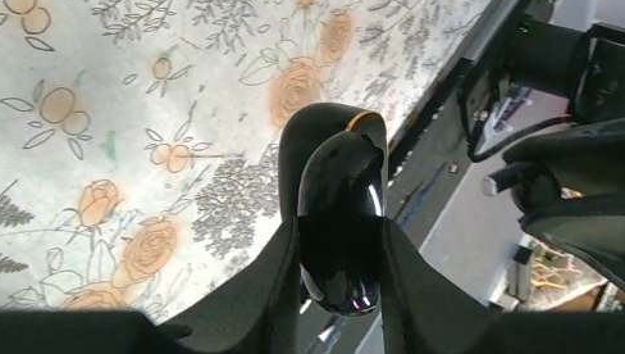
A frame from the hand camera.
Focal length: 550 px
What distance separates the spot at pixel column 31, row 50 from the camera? 179 mm
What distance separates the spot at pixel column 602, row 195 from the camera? 156 mm
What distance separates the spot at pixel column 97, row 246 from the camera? 228 mm
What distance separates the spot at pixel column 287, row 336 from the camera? 106 mm
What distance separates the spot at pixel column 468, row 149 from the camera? 513 mm
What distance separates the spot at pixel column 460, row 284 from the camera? 684 mm
